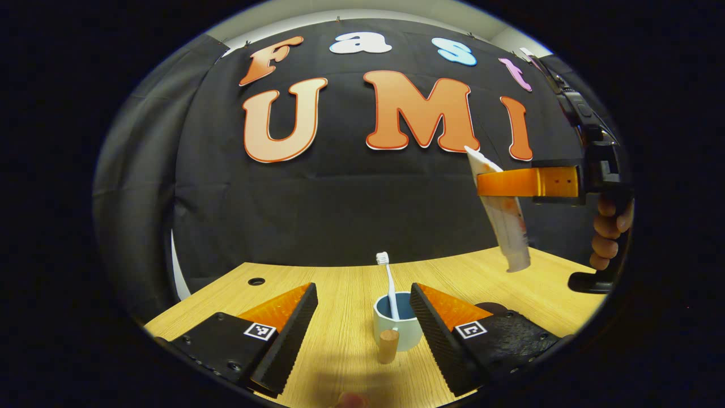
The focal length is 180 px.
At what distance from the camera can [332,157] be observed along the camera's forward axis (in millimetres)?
520

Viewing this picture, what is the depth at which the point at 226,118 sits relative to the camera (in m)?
0.483

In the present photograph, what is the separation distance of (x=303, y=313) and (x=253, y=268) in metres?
0.594

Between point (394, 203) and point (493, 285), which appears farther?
point (394, 203)

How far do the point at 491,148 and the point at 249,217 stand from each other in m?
0.926

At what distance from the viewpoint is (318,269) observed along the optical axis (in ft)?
1.873

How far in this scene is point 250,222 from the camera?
0.561m

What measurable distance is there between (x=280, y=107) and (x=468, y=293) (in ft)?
2.744

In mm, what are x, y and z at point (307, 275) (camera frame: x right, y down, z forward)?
(-174, 241, 525)

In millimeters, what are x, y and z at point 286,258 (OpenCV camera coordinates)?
(-269, 201, 586)

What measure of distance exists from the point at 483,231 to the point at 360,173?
51.2 cm

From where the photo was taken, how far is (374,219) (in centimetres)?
55.8

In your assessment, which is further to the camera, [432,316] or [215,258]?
[215,258]

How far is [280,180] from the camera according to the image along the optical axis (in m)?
0.534

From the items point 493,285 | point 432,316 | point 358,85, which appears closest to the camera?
point 432,316

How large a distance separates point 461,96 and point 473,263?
0.678 meters

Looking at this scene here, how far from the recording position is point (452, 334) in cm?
6.3

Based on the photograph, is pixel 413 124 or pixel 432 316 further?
pixel 413 124

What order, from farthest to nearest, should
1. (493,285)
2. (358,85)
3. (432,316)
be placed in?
1. (358,85)
2. (493,285)
3. (432,316)

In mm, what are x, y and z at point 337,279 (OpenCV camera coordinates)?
(-72, 241, 499)

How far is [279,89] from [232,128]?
244 millimetres

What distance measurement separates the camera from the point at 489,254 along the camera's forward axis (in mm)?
534

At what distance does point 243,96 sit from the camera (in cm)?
46.7
